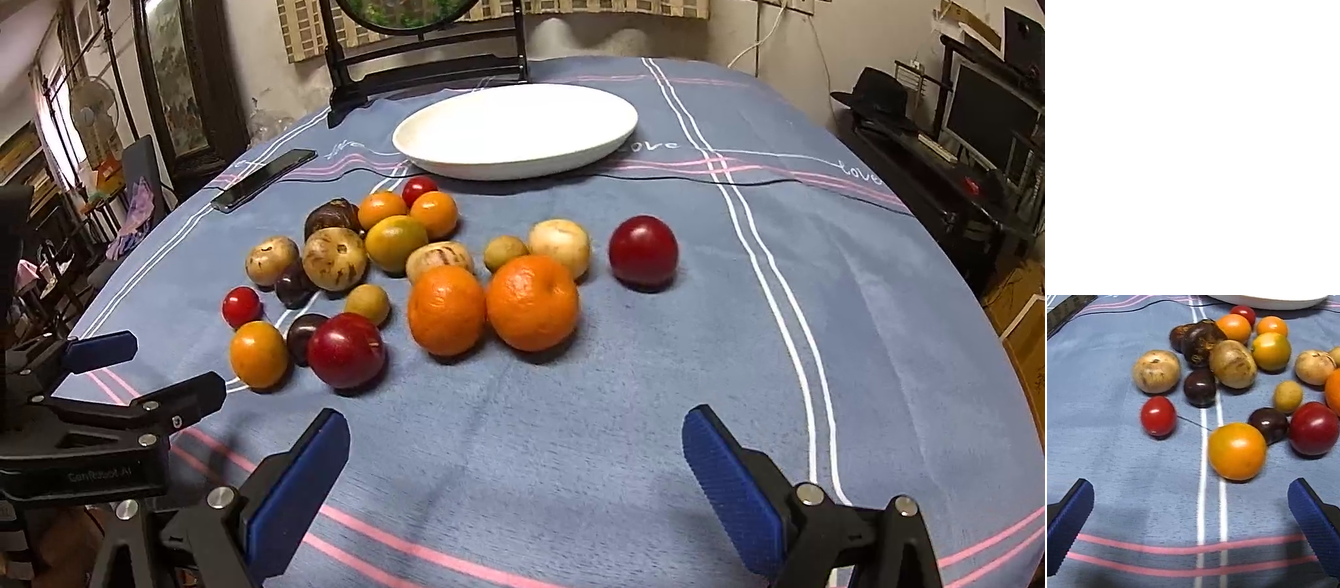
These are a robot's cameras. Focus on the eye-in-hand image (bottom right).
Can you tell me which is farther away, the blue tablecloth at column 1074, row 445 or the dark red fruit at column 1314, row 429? the blue tablecloth
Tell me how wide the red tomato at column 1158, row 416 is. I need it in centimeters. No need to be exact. roughly 3 cm
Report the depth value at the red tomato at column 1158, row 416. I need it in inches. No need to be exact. roughly 7 in
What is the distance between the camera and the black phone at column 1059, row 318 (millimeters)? roughly 335 mm
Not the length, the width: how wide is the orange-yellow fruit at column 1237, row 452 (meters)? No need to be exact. roughly 0.04 m
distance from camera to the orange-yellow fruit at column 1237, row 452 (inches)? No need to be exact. roughly 6 in
